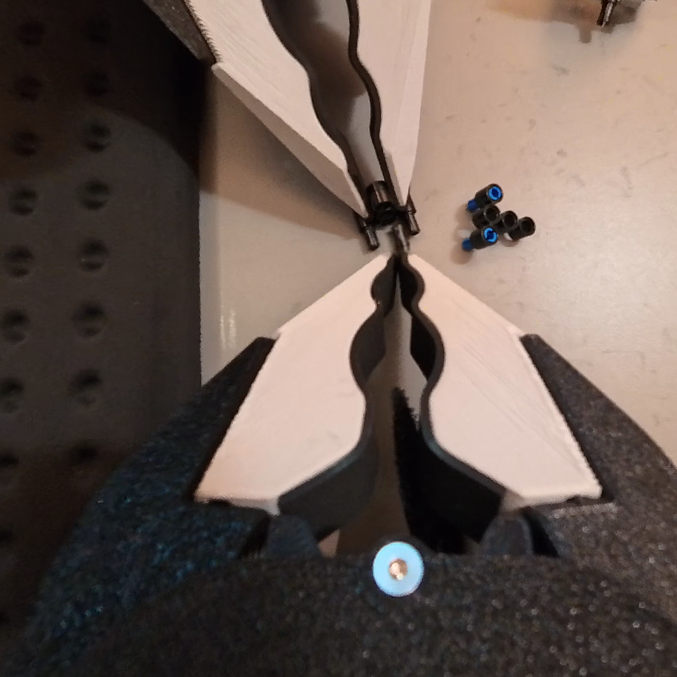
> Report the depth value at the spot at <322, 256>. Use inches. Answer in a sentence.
The distance from the camera to the spot at <322, 256> is 6.4 inches.
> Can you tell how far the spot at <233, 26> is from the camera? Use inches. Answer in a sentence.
The estimated depth of the spot at <233, 26> from the camera is 4.4 inches.
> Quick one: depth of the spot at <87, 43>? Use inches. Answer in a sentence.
The range from the camera to the spot at <87, 43> is 6.4 inches.
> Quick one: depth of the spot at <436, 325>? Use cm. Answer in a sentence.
The camera sees the spot at <436, 325> at a depth of 9.6 centimetres.
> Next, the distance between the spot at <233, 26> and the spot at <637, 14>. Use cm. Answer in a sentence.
The segment joining the spot at <233, 26> and the spot at <637, 14> has a length of 17.3 centimetres.
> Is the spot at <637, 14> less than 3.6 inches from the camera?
No.
